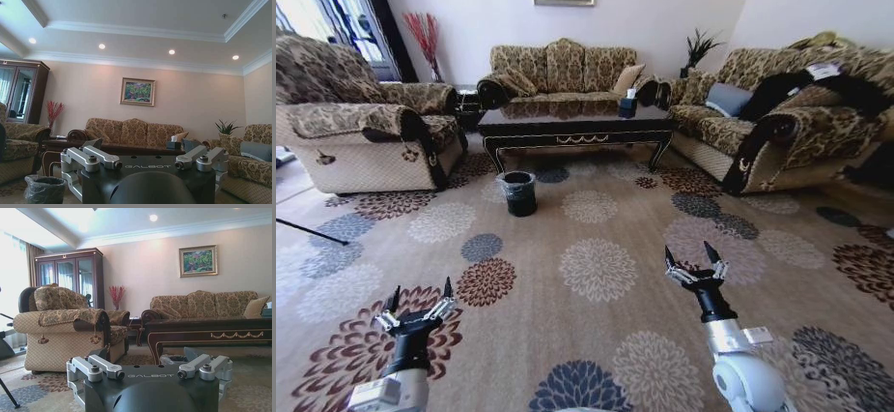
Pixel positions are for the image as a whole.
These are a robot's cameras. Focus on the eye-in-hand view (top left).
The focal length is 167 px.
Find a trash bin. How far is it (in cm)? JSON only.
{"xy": [45, 189], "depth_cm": 100.7}
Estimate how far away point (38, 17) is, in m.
2.888
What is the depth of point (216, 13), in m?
2.629
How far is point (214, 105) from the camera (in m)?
3.878
